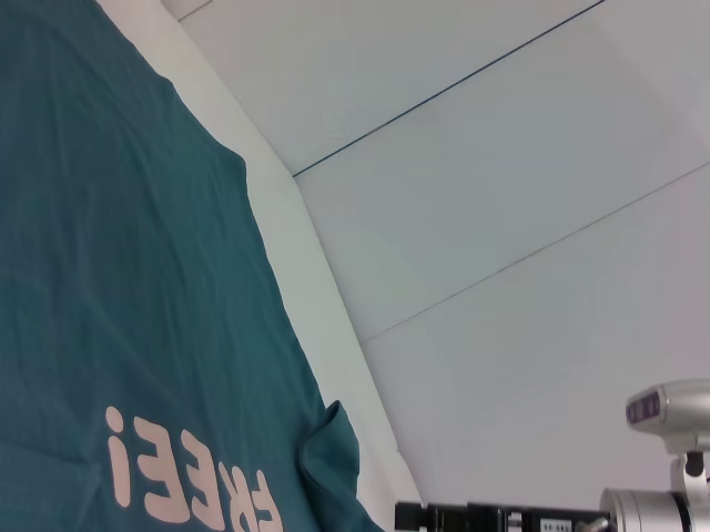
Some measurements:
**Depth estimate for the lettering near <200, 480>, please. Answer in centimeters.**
about 37.8 cm

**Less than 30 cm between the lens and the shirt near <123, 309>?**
no

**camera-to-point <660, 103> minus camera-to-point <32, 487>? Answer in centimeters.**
about 84.9 cm

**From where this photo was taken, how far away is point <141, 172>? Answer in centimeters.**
about 53.3 cm

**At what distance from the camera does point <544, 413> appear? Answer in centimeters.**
about 94.1 cm

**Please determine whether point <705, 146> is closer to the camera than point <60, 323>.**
no

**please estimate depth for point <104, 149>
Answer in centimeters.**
about 48.8 cm

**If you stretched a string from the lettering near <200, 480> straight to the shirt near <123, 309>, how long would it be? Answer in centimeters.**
about 10.6 cm

